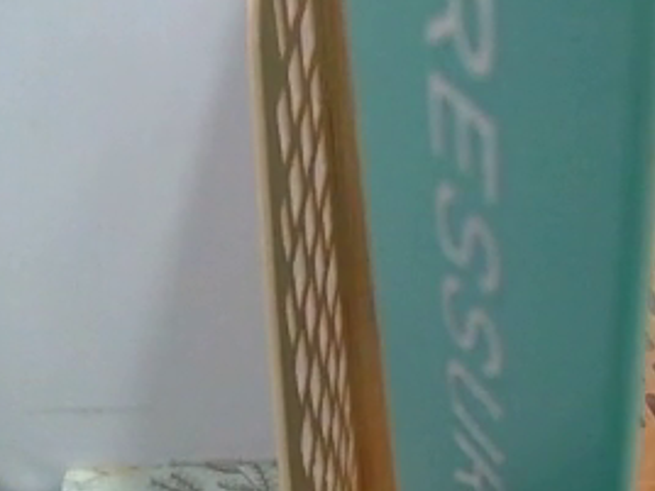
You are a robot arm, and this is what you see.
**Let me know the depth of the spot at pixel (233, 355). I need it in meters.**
about 0.422 meters

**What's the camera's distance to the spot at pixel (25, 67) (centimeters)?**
about 34.3 centimeters

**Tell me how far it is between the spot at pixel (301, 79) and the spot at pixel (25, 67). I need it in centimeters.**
about 12.2 centimeters

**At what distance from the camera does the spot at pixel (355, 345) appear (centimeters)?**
about 33.3 centimeters

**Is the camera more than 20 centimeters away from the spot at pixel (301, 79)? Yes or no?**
yes

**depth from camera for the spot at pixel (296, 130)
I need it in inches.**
about 10.0 inches

